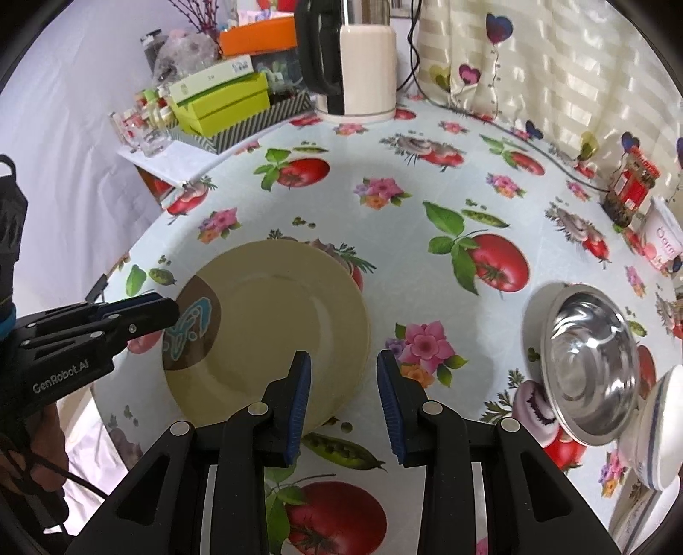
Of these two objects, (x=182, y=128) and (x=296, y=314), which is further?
(x=182, y=128)

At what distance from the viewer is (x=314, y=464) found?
0.143 metres

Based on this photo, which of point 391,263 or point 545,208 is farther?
point 545,208

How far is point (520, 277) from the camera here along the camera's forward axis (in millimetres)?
200

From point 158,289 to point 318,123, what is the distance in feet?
1.161

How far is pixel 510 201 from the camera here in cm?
25.3

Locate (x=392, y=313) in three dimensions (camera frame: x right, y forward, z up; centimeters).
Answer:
(3.9, 19.5, -1.7)

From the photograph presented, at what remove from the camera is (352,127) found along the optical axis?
1.189 feet

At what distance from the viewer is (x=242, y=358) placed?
0.166 m

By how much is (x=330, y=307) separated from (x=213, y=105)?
0.416m

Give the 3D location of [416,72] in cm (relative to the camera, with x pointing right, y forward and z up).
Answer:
(15.5, 38.5, 44.9)

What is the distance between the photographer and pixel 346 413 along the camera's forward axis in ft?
0.525

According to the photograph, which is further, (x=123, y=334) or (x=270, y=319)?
(x=270, y=319)

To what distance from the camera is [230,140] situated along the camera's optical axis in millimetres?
363

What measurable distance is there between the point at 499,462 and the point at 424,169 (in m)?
0.312

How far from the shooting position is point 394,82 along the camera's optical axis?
0.331 m

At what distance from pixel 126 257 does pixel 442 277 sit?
14.76 inches

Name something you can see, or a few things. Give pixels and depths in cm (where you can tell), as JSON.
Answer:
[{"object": "white kettle", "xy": [363, 64], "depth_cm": 28.2}, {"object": "plate", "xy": [278, 325], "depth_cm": 17.7}, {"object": "jar", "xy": [632, 188]}, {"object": "steel bowl", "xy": [589, 367]}]
